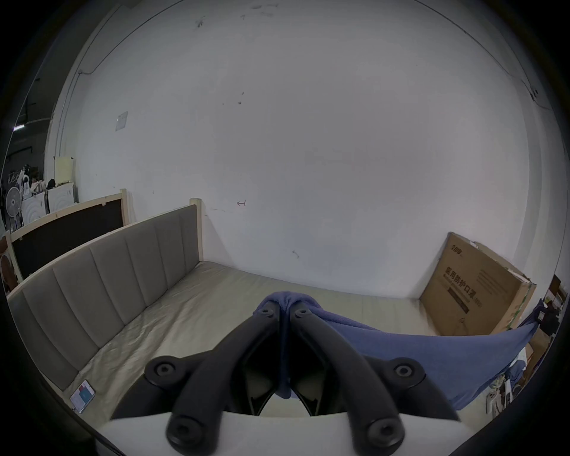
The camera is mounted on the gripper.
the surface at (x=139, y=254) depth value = 50.4 centimeters.
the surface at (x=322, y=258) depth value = 88.5 centimeters.
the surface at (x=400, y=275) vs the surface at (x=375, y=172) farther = The surface at (x=400, y=275).
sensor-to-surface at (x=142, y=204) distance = 103.0 centimeters.
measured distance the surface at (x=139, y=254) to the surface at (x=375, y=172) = 109.8 centimeters.
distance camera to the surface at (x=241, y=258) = 98.0 centimeters.
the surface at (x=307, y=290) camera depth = 88.7 centimeters.
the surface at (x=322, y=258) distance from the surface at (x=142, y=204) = 140.5 centimeters.
